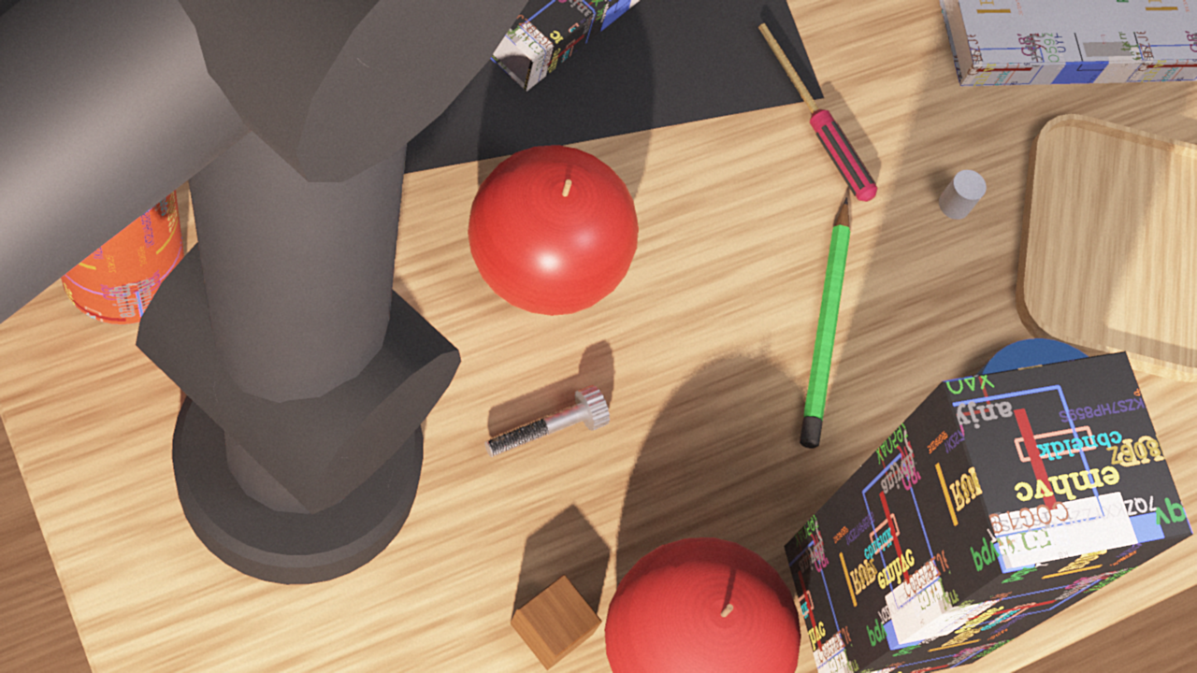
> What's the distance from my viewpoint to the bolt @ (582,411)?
741 mm.
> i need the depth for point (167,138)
356 mm.
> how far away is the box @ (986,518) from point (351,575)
284 mm.
